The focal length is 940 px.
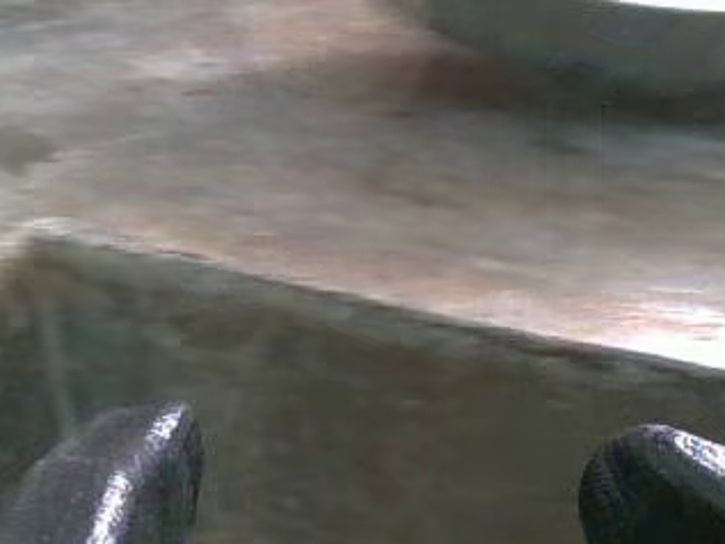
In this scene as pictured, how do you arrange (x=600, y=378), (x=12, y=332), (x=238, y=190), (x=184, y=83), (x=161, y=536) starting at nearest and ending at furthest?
(x=161, y=536), (x=600, y=378), (x=12, y=332), (x=238, y=190), (x=184, y=83)

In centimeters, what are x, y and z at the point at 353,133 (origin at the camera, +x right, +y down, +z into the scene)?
(-0.2, -3.5, 24.0)

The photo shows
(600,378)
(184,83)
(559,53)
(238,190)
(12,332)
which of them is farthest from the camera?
(184,83)

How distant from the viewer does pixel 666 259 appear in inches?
6.86

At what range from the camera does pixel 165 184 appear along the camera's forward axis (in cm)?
20.9

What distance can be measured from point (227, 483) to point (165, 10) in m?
0.246

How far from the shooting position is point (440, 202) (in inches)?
7.83

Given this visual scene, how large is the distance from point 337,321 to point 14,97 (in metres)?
0.157

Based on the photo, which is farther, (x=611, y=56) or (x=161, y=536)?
(x=611, y=56)

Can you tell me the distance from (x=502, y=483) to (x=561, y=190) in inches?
2.79

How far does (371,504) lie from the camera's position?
0.178 m

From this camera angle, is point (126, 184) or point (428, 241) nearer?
point (428, 241)

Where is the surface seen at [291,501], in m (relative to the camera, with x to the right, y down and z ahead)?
(-0.014, 0.047, 0.187)

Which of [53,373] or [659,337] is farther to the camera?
[53,373]

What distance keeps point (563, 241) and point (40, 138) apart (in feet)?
0.444

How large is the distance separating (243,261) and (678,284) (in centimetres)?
7.8

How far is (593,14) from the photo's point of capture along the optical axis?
0.695ft

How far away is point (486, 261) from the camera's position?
173 millimetres

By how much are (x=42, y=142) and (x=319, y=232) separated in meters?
0.090

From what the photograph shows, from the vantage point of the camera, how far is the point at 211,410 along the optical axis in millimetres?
183

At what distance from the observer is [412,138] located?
23.5 centimetres

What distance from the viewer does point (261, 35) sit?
33.9 centimetres

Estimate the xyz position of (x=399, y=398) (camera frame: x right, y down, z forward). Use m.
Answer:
(0.007, 0.023, 0.164)
